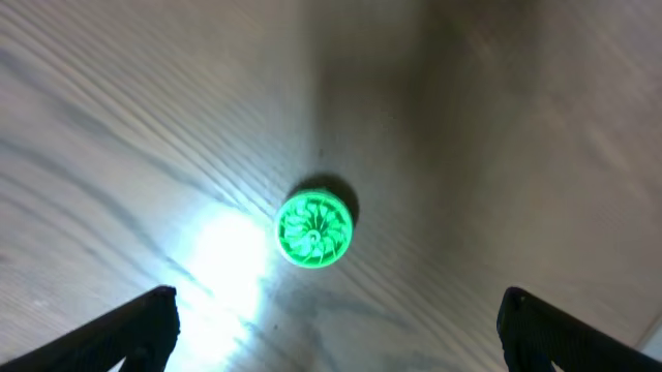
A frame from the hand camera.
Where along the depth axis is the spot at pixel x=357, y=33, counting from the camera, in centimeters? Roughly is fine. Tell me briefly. Roughly 22 cm from the viewpoint.
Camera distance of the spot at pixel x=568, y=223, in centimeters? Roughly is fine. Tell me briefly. Maybe 25 cm.
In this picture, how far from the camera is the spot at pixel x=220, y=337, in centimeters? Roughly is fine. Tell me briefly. The spot at pixel x=220, y=337 sits about 25 cm away.
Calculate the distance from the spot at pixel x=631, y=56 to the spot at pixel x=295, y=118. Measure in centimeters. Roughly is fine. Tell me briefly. That's roughly 24 cm.
